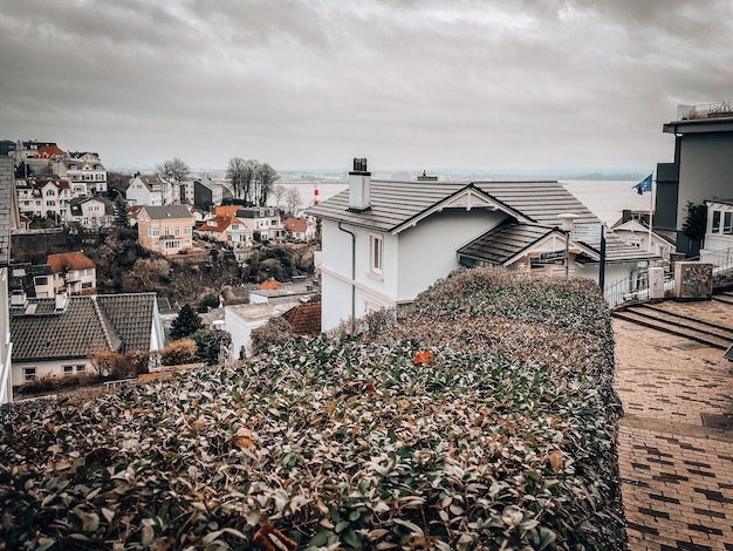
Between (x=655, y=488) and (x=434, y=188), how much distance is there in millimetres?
12432

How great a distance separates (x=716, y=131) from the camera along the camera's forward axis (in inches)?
1063

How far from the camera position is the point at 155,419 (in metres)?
3.66

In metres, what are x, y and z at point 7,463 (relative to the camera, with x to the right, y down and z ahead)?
(-1.75, 0.92, 2.99)

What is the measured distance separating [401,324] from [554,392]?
13.3ft

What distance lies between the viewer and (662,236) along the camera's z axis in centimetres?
3303

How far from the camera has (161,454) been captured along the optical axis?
3.04m

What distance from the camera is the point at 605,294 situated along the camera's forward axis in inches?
685

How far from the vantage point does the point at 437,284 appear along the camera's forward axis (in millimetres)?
13023

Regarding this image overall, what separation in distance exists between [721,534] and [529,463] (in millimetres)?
3446

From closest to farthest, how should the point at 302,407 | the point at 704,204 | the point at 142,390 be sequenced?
1. the point at 302,407
2. the point at 142,390
3. the point at 704,204

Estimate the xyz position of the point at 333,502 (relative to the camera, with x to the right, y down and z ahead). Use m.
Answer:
(-0.14, 0.96, 2.60)

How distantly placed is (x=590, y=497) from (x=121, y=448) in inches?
94.5

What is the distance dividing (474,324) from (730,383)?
5482 mm

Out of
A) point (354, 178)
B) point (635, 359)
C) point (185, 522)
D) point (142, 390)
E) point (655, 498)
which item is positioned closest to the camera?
point (185, 522)

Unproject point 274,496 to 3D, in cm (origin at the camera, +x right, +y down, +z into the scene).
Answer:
(-39, 92, 256)

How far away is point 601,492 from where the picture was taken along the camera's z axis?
3615mm

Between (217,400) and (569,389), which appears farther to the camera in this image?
(569,389)

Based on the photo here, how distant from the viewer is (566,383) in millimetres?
5109

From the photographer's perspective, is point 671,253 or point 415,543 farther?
point 671,253

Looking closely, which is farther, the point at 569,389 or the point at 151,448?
the point at 569,389

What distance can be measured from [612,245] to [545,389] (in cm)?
1505

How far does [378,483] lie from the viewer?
279 cm
